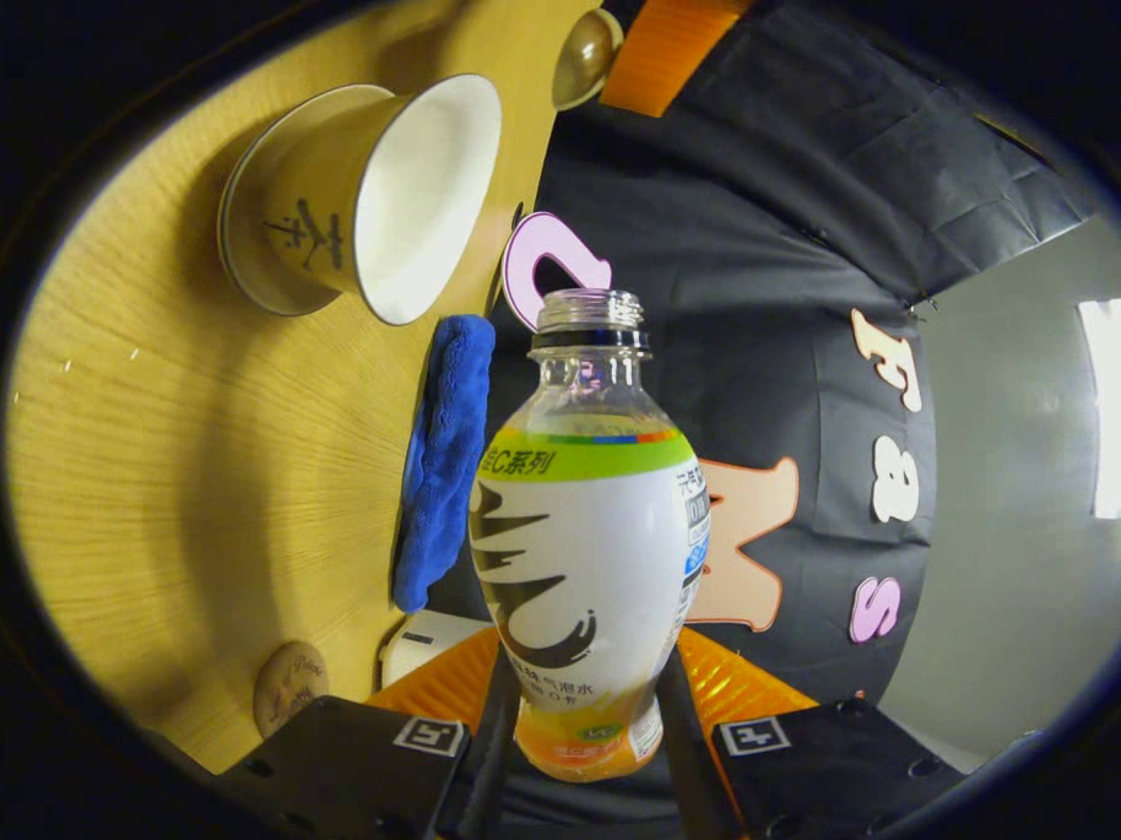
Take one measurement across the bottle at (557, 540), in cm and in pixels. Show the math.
True span ≈ 5.6 cm
Edge pixels: (473, 561), (710, 504)
Apparent span = √((710 - 473)² + (561 - 504)²) = 244 px
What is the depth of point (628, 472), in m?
0.078
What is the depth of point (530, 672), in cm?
8.8
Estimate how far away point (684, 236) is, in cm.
84.5
